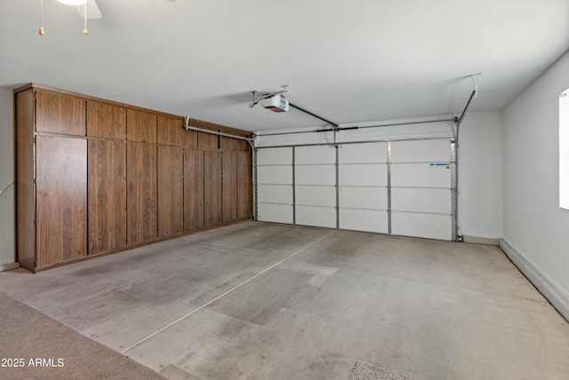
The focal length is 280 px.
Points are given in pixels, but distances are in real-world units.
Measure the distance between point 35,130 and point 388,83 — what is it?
15.7ft

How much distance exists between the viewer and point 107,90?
12.9 ft

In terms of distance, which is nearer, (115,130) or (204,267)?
(204,267)

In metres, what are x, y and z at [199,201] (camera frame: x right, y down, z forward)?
(-1.96, 0.26, 6.38)

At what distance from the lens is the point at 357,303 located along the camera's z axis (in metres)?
2.83

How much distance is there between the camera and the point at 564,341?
2.16 meters

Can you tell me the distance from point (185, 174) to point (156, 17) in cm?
419

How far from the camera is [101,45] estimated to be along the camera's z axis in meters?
2.58

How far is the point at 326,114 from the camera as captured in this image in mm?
5645

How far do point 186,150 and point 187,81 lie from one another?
8.65 ft

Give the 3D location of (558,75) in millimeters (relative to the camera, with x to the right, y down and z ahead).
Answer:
(2863, -1202, 2883)

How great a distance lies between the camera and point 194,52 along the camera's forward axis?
2.76 metres

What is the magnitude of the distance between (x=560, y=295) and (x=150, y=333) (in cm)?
383

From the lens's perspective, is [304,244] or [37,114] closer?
[37,114]

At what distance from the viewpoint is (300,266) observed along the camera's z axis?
397 centimetres

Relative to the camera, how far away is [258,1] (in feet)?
6.32

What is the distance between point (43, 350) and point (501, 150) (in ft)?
22.6

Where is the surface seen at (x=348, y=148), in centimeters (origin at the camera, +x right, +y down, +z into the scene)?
(156, -100, 670)

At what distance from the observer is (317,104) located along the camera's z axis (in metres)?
4.78

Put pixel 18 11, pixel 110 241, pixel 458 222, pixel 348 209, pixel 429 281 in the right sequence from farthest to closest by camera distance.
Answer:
pixel 348 209
pixel 458 222
pixel 110 241
pixel 429 281
pixel 18 11

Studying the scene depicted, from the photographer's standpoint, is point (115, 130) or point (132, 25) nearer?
point (132, 25)

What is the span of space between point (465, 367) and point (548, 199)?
2398 mm

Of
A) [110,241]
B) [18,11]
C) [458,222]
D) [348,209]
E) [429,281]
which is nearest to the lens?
[18,11]
